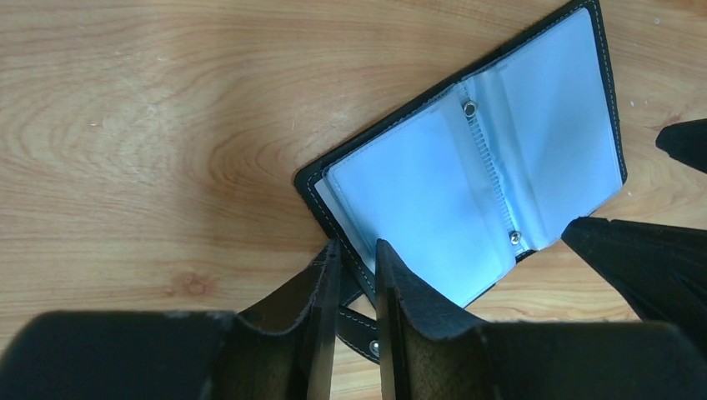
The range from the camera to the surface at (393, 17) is 133 millimetres.
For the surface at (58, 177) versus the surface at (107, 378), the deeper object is the surface at (58, 177).
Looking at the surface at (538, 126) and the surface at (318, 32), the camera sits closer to the surface at (318, 32).
